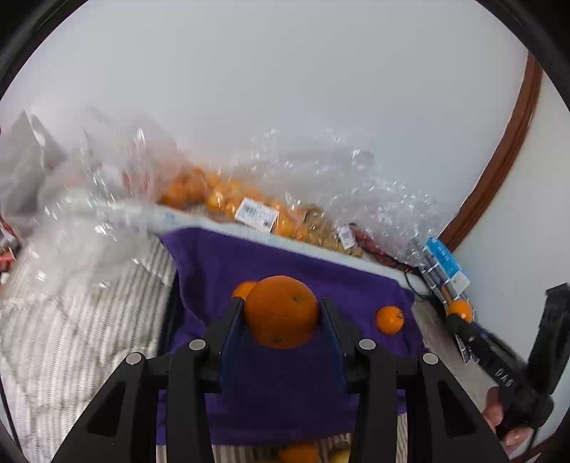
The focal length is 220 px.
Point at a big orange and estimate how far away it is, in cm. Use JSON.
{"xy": [280, 310], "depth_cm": 10.4}
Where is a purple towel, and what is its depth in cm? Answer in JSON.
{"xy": [285, 385], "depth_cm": 17.7}
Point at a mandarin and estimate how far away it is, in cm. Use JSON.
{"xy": [390, 320], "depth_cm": 26.0}
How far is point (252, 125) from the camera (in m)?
0.323
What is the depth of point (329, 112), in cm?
32.4
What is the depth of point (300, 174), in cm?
36.4
